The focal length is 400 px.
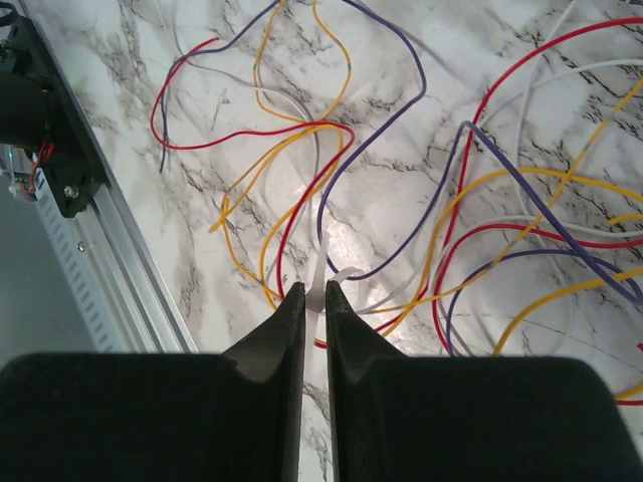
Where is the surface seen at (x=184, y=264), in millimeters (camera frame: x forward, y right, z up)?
(292, -103, -16)

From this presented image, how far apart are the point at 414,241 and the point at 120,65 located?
0.898 ft

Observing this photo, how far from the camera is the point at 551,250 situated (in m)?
0.168

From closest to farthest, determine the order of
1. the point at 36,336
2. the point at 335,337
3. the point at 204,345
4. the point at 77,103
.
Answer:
the point at 335,337, the point at 204,345, the point at 77,103, the point at 36,336

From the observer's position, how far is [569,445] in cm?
2.9

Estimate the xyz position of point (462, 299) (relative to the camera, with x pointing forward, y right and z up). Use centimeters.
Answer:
(19.1, 6.8, -2.8)

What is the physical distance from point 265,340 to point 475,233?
5.18 inches

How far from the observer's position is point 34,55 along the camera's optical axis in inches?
14.17

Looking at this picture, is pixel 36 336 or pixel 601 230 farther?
pixel 36 336

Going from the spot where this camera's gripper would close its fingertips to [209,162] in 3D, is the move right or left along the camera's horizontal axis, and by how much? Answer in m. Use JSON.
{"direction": "left", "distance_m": 0.072}

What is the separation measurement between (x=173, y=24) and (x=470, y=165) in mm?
231

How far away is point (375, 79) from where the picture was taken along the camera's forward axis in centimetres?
20.4

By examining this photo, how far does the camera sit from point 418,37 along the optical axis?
19.1cm

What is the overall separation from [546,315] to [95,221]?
352mm

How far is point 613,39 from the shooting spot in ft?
0.503

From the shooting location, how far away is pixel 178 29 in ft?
0.901

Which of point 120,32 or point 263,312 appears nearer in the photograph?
point 263,312

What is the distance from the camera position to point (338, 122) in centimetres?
21.7

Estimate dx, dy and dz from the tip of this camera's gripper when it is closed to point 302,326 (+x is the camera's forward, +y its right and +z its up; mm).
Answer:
(-50, 1, -3)

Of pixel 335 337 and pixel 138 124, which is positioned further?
pixel 138 124

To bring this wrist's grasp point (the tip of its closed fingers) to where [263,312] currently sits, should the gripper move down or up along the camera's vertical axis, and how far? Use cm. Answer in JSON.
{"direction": "down", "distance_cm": 2.7}

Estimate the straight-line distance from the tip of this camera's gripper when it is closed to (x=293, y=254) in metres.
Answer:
0.093

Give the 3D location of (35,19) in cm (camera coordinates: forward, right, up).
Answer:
(37.0, -27.2, 21.1)

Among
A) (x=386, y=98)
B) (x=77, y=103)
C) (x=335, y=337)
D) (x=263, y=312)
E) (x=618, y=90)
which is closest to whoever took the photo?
(x=335, y=337)

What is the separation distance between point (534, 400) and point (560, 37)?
0.167 metres

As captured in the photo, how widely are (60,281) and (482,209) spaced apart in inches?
15.61

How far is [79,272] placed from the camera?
36.8cm
